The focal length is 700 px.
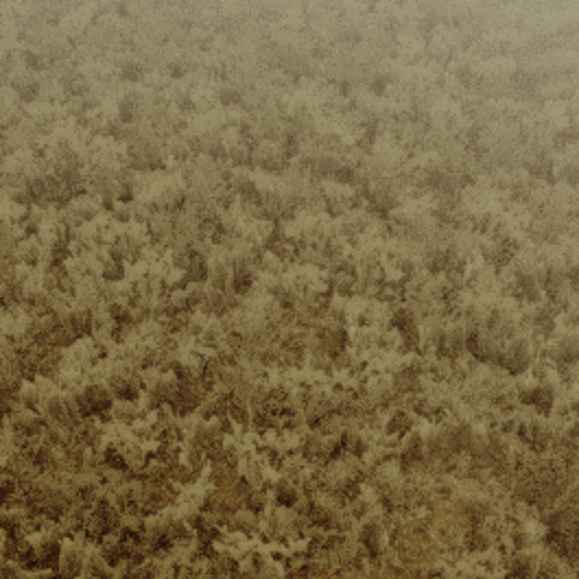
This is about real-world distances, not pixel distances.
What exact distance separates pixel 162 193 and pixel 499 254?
3.57 metres

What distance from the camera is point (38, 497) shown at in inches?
201

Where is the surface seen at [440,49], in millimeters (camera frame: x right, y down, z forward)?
(2199, -3579, 10176)

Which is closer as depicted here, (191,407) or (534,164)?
(191,407)

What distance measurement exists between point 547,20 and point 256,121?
5122 mm

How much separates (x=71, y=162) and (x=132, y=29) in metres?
3.80

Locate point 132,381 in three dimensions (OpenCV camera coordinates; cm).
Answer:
(-127, 71, 558)

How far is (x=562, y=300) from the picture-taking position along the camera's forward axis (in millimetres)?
6522

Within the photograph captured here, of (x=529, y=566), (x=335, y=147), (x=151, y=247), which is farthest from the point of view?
(x=335, y=147)

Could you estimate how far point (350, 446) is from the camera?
16.1 feet

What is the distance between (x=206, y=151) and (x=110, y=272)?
2274mm

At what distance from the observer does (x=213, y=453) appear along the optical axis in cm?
543

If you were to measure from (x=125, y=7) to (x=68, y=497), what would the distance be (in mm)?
9085

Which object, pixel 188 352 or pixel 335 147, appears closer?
pixel 188 352

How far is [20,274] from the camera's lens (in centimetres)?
655

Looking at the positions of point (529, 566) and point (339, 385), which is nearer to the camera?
point (529, 566)

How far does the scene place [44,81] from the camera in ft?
29.0

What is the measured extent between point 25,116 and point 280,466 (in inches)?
228

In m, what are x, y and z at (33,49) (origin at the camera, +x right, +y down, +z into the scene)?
(-3.65, -3.43, 9.52)

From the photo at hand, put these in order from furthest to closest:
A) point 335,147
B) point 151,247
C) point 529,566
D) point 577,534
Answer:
point 335,147
point 151,247
point 577,534
point 529,566

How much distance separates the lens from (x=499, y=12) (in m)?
11.0

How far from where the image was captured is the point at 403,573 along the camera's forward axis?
15.9 ft

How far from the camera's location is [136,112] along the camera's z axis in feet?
28.1
